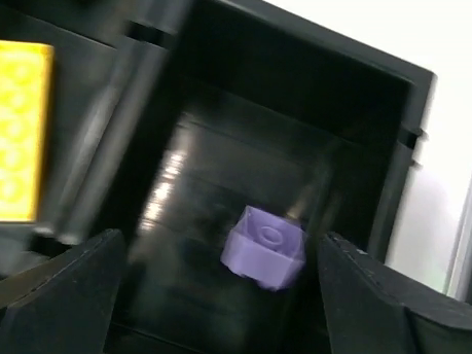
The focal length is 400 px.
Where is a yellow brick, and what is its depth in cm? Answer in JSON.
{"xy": [5, 131], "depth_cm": 20.2}
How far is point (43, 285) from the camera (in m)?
0.092
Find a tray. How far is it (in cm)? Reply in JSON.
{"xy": [309, 64], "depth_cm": 17.9}
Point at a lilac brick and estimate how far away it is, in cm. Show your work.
Position in the image: (263, 247)
Opposite edges: (230, 232), (302, 266)
Size in the image = sqrt((302 - 230)^2 + (266 - 232)^2) = 80 px
Actual size: about 4.0 cm
Distance = focal length * actual size / size in the image = 400 * 4.0 / 80 = 20.0 cm
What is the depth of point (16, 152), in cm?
20.1
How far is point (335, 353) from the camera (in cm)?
12.2
